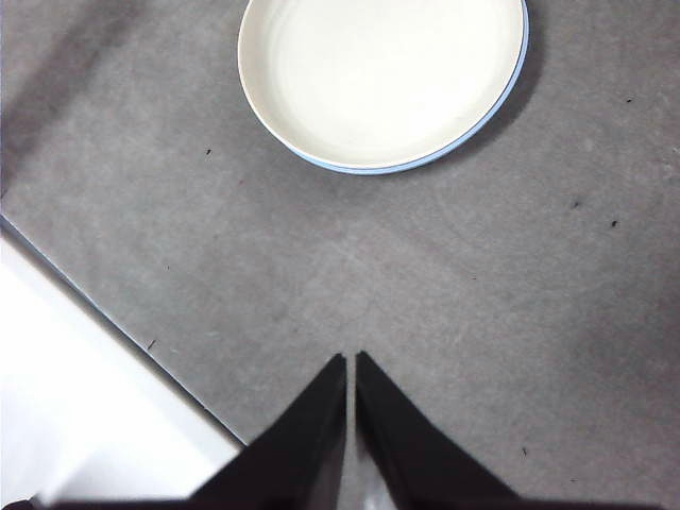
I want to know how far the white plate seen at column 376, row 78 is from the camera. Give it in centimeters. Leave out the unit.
36.1
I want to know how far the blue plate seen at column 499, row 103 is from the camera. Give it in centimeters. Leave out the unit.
31.0
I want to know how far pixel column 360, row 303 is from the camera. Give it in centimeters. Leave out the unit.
32.8
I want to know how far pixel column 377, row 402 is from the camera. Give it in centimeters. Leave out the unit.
9.4
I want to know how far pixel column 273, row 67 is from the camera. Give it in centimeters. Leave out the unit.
38.7
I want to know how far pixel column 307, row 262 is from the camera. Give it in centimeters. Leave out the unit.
34.6
